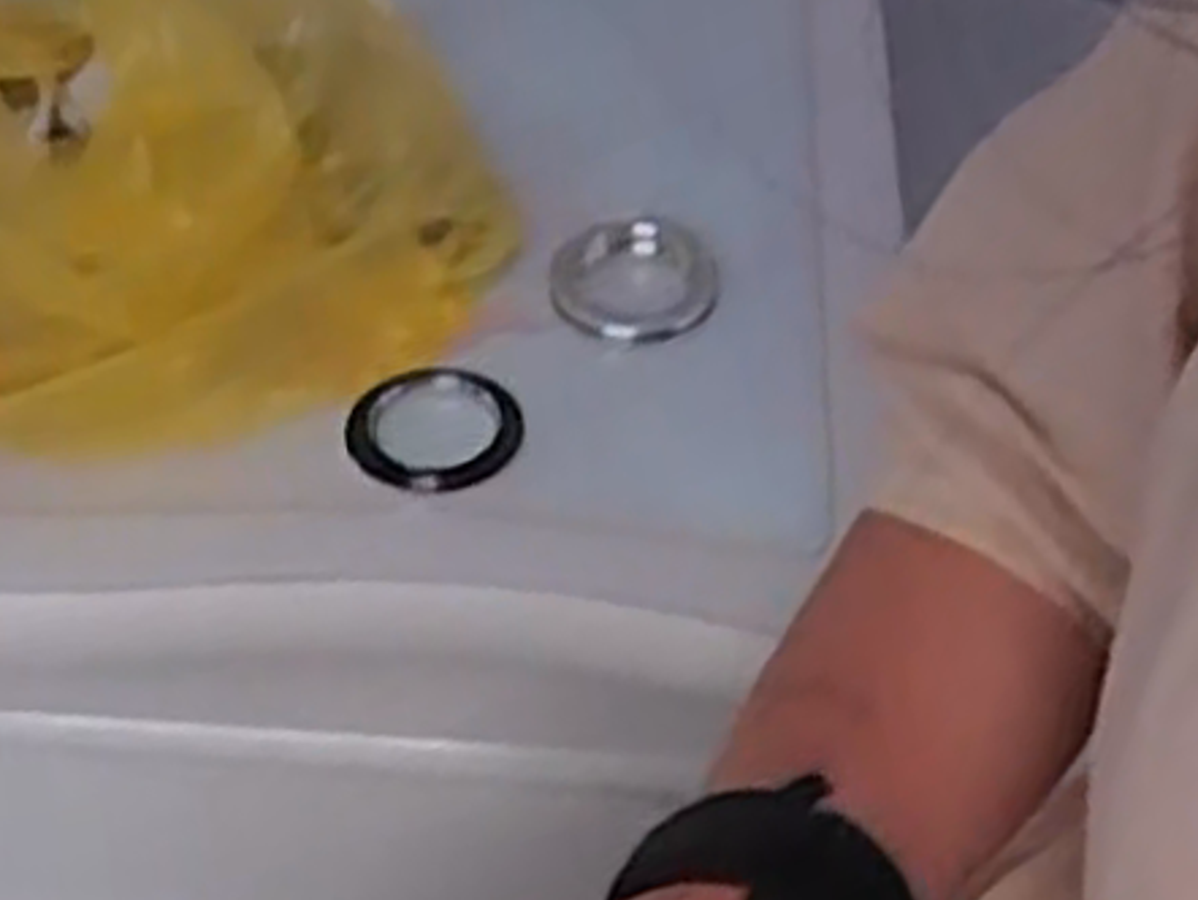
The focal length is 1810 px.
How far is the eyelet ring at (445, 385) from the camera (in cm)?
65.5
